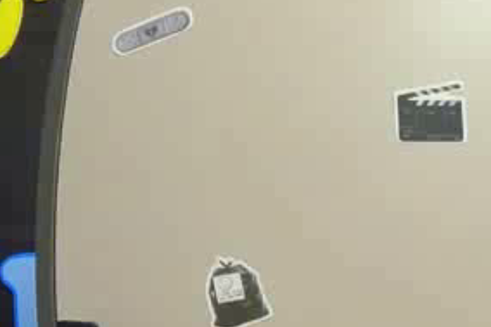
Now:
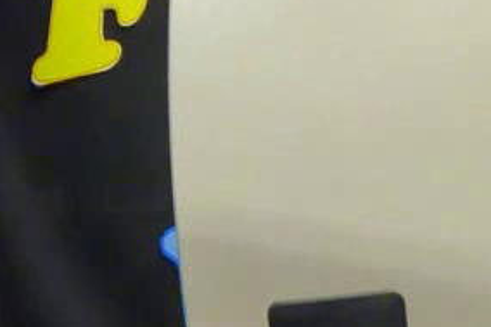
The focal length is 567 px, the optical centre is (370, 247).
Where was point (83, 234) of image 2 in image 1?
out of view
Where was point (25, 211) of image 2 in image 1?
out of view
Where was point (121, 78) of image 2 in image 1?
out of view
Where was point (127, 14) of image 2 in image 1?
out of view
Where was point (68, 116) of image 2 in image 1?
out of view
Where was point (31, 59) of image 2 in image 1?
out of view
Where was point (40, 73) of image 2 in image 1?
out of view
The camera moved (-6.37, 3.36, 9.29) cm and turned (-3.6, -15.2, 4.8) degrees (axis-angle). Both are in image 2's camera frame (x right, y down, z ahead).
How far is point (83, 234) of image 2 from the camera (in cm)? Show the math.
Match in image 1: out of view, so can't triangulate
Depth ≈ 79.2 cm
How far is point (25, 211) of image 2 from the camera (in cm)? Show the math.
Match in image 1: out of view, so can't triangulate
Depth ≈ 77.7 cm
